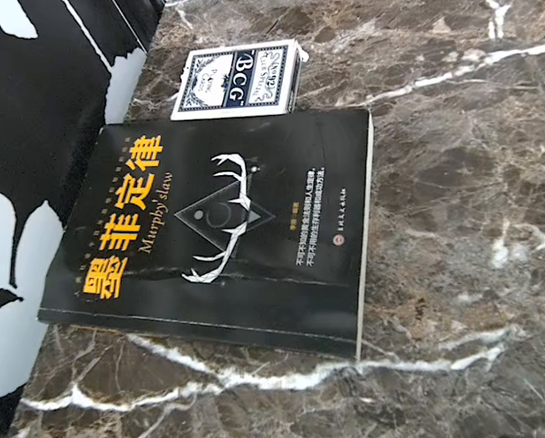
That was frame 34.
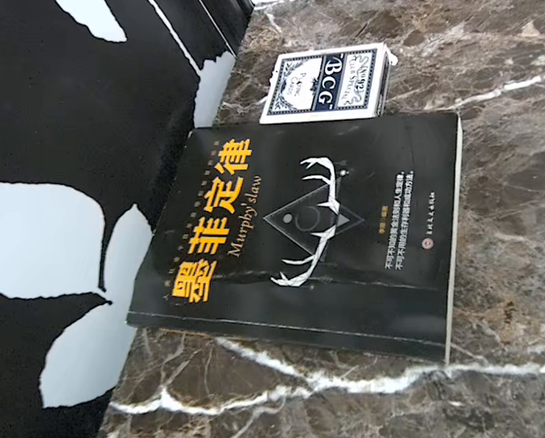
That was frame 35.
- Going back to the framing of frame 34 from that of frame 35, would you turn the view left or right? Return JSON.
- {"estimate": "right"}
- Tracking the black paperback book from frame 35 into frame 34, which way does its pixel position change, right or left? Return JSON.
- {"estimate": "left"}
